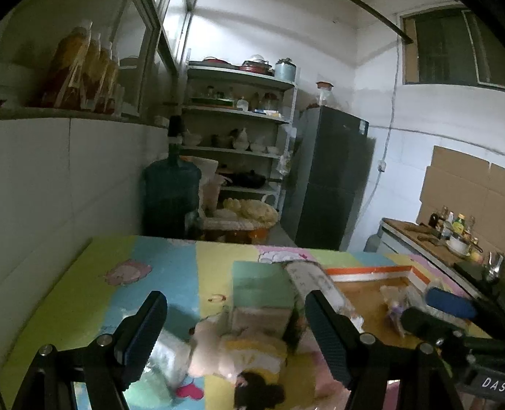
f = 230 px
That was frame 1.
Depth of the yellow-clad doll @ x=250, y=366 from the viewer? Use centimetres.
15.1 centimeters
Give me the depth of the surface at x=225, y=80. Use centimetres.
192.8 centimeters
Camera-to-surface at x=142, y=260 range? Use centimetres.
35.9 centimeters
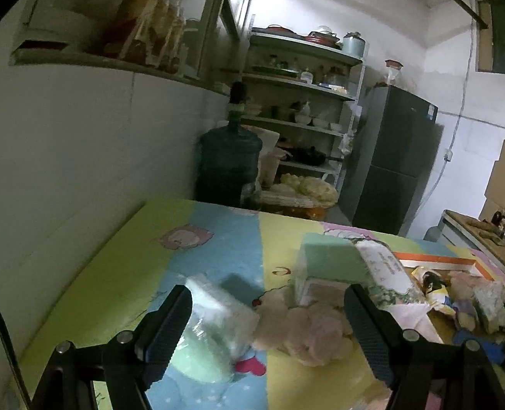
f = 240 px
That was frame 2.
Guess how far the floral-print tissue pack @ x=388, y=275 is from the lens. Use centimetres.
23.4 centimeters
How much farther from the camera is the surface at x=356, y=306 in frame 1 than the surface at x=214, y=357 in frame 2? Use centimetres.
16.8 centimeters
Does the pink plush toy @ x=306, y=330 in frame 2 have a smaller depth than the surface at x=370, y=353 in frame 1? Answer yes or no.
No
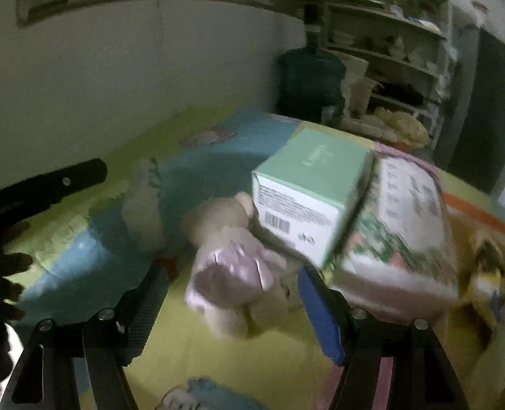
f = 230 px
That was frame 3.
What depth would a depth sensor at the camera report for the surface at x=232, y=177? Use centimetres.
25.3 centimeters
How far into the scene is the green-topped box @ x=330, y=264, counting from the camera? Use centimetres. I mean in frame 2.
23.5 centimeters
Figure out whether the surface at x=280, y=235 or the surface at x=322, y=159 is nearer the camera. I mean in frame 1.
The surface at x=280, y=235
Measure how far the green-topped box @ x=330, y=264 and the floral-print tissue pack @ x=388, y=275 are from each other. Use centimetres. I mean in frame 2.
7.8 centimeters
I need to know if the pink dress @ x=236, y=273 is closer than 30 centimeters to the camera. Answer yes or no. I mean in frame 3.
Yes
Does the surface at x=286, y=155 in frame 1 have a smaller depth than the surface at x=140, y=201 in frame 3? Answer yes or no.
No
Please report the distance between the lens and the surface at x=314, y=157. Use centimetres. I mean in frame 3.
15.9 centimeters
